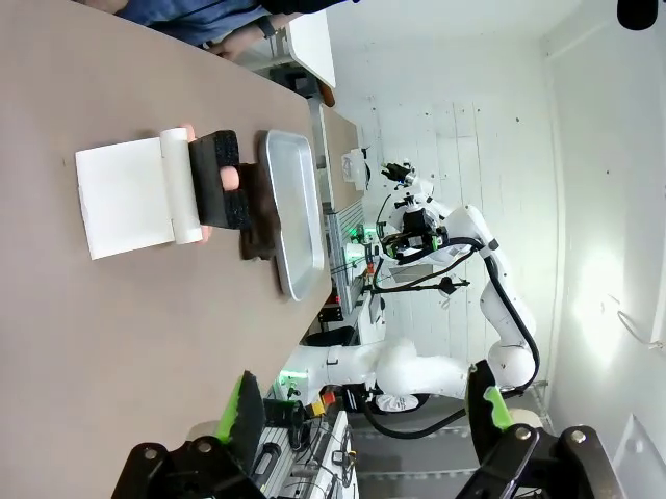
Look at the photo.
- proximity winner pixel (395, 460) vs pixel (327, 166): pixel (327, 166)
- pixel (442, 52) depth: 10.8 feet
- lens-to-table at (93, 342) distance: 1.0 feet
